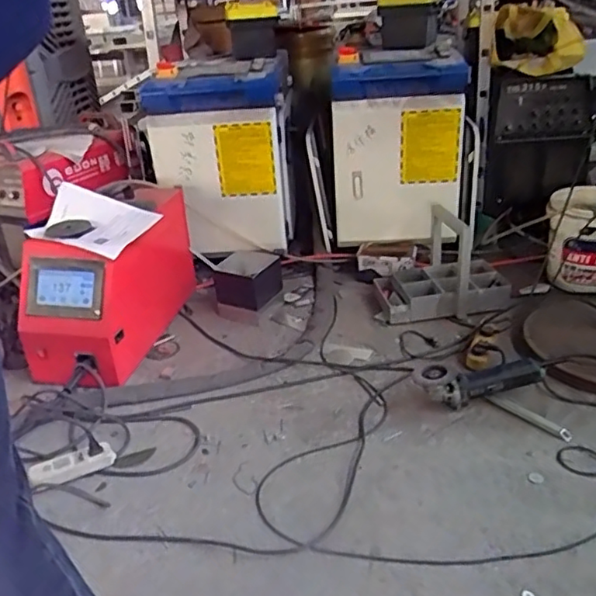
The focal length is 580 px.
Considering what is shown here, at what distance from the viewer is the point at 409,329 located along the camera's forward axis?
5.571ft

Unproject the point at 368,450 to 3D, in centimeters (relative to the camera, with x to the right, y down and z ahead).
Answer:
(15.2, 33.1, 125.7)

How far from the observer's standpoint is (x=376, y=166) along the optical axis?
1.825m

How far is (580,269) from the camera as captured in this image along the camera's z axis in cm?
188.6

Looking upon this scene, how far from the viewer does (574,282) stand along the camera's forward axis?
1.920 m

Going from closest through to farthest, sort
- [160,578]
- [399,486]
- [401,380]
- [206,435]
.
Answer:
[160,578] → [399,486] → [206,435] → [401,380]

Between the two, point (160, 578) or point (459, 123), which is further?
point (459, 123)

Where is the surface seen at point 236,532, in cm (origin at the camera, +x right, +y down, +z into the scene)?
(-11.4, 43.3, 106.9)

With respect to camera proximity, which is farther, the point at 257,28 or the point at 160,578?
the point at 257,28

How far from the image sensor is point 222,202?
188.0cm

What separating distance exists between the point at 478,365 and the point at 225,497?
73.9cm

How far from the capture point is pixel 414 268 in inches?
78.16

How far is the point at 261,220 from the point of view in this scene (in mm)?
1883

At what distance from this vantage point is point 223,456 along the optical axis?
1263 mm

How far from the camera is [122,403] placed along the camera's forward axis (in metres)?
1.424

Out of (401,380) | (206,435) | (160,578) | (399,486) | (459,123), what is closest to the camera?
(160,578)

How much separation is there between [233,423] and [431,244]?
94.6 cm

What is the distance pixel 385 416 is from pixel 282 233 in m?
0.796

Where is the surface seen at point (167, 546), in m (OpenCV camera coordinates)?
(-0.236, 0.448, 1.044)

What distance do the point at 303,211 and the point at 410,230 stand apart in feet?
1.333

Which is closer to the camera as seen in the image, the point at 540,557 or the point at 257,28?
the point at 540,557

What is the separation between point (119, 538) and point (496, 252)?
5.378ft

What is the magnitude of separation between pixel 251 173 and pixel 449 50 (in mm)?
687
